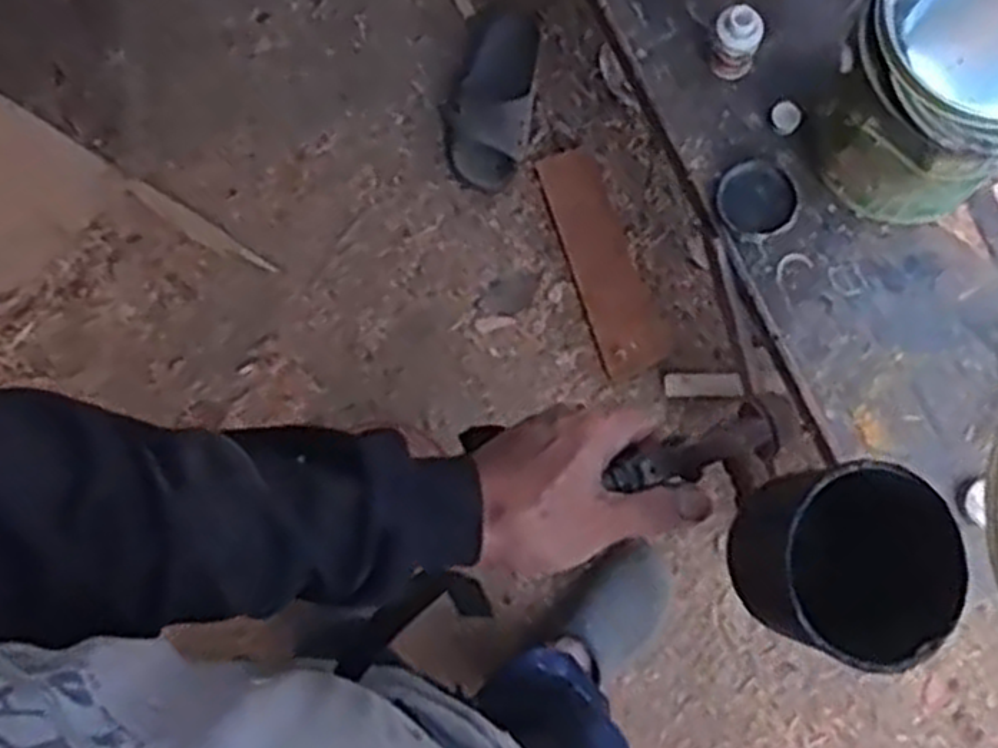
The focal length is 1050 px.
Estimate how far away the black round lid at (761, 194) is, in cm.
100.6
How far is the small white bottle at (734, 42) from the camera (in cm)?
99.7
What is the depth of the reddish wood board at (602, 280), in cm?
146.9
